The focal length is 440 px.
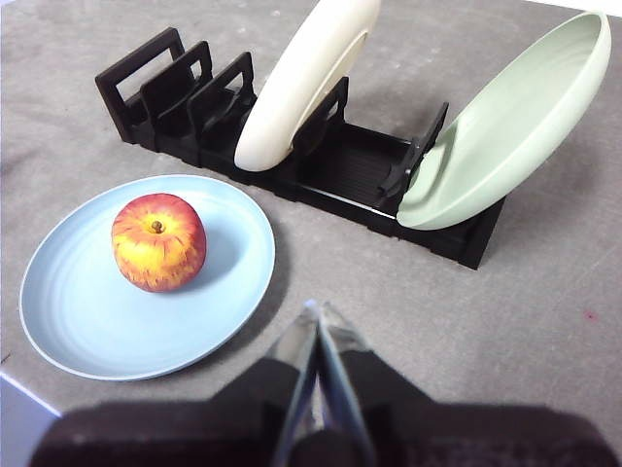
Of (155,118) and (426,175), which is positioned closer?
(426,175)

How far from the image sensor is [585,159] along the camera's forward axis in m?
0.45

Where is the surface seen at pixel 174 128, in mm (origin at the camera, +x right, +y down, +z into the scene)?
(-159, -114, 483)

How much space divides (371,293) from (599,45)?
22.6 centimetres

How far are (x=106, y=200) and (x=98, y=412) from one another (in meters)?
0.39

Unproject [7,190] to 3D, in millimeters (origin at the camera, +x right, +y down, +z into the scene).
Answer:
(-319, -43, 450)

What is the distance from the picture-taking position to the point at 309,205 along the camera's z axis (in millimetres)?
426

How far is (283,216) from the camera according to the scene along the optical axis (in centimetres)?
41.9

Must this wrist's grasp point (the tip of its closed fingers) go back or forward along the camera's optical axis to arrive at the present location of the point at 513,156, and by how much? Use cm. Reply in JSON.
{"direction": "forward", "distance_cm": 11.9}

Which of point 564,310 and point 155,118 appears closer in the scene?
point 564,310

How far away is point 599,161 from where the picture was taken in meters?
0.45

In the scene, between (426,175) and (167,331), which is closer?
(167,331)

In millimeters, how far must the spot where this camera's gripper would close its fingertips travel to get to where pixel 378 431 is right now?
70

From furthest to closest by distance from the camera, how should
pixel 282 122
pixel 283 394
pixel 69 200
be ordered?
pixel 69 200
pixel 282 122
pixel 283 394

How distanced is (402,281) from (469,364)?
0.08m

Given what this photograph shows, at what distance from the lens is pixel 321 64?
1.004 ft

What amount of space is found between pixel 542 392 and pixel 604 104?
1.233 feet

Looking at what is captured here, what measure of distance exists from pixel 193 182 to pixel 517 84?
303 mm

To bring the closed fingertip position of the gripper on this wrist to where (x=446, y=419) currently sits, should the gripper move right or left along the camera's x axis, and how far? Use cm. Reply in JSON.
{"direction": "right", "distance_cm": 1.6}

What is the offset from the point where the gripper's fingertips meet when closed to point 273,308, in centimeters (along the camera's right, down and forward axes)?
(-3.7, 3.7, 22.3)

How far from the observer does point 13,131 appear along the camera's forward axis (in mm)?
513

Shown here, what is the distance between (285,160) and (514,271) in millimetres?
225

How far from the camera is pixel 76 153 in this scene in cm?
48.5

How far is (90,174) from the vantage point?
1.517ft

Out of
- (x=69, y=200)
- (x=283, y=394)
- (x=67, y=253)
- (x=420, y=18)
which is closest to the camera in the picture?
(x=283, y=394)

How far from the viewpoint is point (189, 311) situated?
1.140 ft

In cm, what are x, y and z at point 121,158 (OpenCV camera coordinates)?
(-21.4, -8.1, 47.8)
